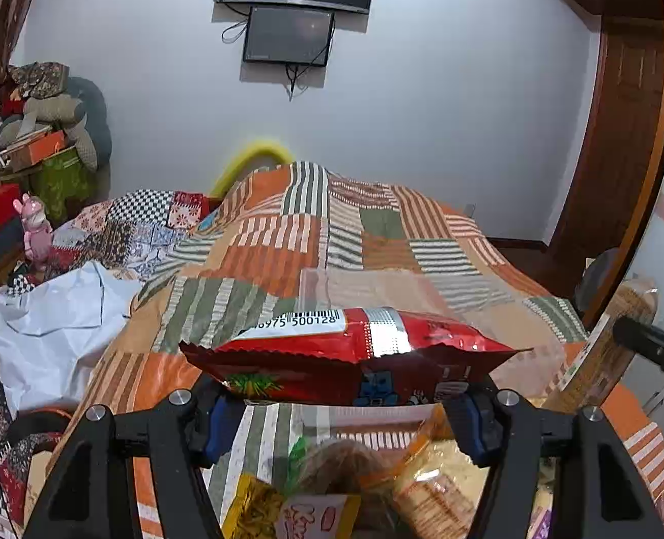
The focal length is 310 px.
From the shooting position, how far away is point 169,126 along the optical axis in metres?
1.302

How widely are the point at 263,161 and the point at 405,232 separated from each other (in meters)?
1.026

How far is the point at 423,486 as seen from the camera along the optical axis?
0.141m

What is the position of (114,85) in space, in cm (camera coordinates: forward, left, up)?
(109.9, 112.9, 91.4)

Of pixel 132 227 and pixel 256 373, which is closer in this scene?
pixel 256 373

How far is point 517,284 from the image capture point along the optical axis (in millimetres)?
528

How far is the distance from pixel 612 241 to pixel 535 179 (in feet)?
2.357

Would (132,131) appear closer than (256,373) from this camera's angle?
No

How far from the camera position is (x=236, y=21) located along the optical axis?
107.5 cm

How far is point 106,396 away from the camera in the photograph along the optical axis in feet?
0.852

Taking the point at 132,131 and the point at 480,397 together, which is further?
the point at 132,131

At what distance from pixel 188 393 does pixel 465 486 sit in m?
0.180

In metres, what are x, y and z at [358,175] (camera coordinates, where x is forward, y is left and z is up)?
(1.628, -0.140, 0.504)

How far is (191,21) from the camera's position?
102.2 cm

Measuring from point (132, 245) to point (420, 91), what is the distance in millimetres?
1493

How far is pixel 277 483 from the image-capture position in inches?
7.67

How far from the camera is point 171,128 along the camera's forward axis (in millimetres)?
1309

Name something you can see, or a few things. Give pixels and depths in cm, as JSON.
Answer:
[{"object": "red snack bag", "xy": [355, 359], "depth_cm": 7.7}]
